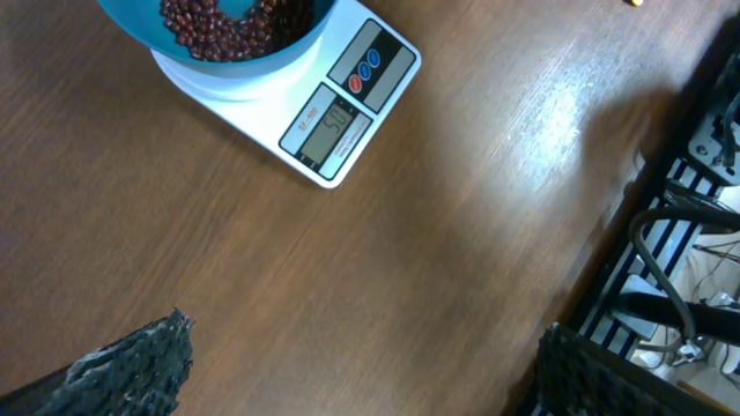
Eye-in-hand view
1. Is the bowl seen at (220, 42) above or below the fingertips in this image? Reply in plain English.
The bowl seen at (220, 42) appears above the fingertips in the image.
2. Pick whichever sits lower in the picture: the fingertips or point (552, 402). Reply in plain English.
In the picture, point (552, 402) appears lower than the fingertips.
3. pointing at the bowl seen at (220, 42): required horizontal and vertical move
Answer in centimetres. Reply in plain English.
Shift 11.7 cm to the left and 6.1 cm up.
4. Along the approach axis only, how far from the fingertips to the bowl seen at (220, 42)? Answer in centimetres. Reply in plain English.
24.7 cm forward.
